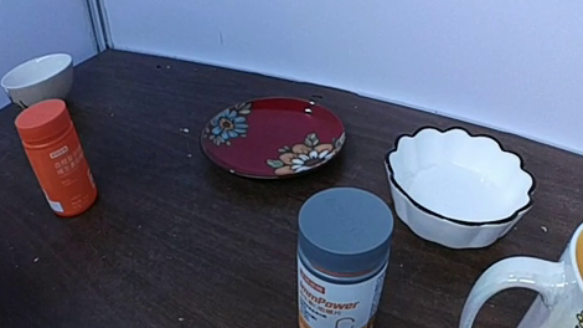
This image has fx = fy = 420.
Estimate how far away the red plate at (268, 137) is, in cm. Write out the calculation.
True size: about 15.5 cm
Edges: (201, 138), (344, 138)
Apparent size = 344 - 201 = 143 px
Distance from the camera = focal length * true size / apparent size = 420 * 15.5 / 143 = 45.5 cm
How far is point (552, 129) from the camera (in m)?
0.468
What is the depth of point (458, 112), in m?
0.528
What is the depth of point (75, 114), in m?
0.558
